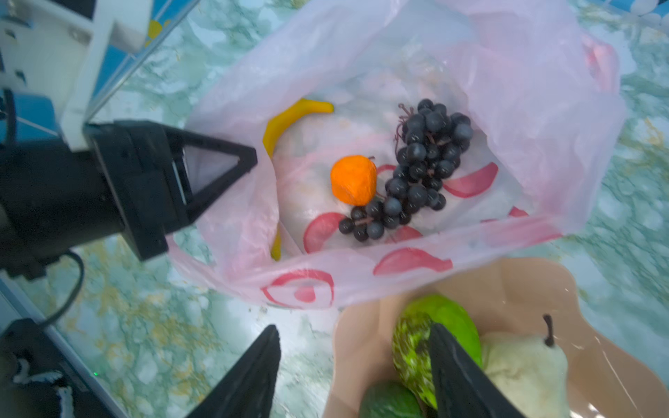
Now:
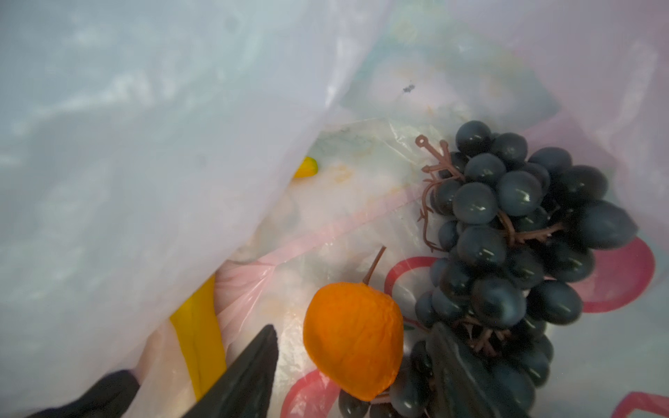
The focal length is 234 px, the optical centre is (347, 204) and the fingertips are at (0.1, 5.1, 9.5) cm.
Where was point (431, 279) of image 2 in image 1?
[392, 175]
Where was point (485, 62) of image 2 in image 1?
[421, 77]
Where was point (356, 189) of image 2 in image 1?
[351, 132]
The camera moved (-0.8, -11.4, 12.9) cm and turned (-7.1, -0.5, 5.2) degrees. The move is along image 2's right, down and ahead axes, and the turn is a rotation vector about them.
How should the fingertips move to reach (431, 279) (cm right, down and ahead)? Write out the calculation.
Match in image 1: (392, 175)
Lens distortion: small
Corrected for the turn = (392, 175) rotated by (7.1, 0.5, -5.2) degrees = (391, 141)
Disparity in y = 141 - 279 = -138 px
Pixels from centre = 141 - 204 = -63 px
Depth = (focal length × move down - pixels from centre × move ahead) / disparity = (234 × (-11.4) - (-63) × 12.9) / (-138) = (-2667.6 - (-812.7)) / (-138) = -1854.9 / (-138) = 13.4 cm
Right of the camera ≈ 4.8 cm
Down from the camera ≈ 4.0 cm
Offset = (right, down, depth) - fingertips = (4.8, 4.0, 13.4) - (0.1, 5.1, 9.5) = (4.7, -1.1, 3.9) cm
Would the fingertips close on that exact spot? no
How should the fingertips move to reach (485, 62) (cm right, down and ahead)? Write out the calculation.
Match in image 1: (421, 77)
Lens distortion: small
Corrected for the turn = (421, 77) rotated by (7.1, 0.5, -5.2) degrees = (415, 29)
Disparity in x = 415 - 485 = -70 px
Pixels from centre = 415 - 347 = 68 px
Depth = (focal length × move right - pixels from centre × move ahead) / disparity = (234 × (-0.8) - 68 × 12.9) / (-70) = (-187.2 - 877.2) / (-70) = -1064.4 / (-70) = 15.2 cm
Right of the camera ≈ 9.0 cm
Down from the camera ≈ -8.7 cm
Offset = (right, down, depth) - fingertips = (9.0, -8.7, 15.2) - (0.1, 5.1, 9.5) = (8.9, -13.8, 5.7) cm
Would the fingertips close on that exact spot? no
